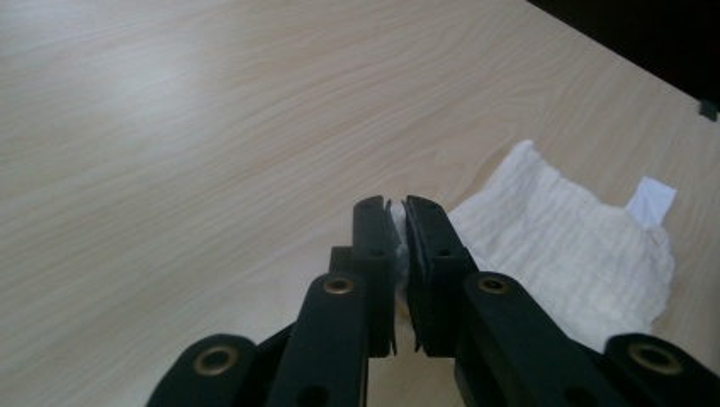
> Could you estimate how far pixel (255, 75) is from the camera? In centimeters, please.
The depth is 30.1 centimeters.
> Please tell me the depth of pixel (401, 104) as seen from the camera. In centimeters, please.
It's roughly 32.3 centimeters from the lens.
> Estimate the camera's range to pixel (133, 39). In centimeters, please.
Maybe 29.3 centimeters.
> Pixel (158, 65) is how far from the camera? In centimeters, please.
28.2 centimeters from the camera.
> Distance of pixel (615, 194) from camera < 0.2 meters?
No.
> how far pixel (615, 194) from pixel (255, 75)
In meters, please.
0.322 meters
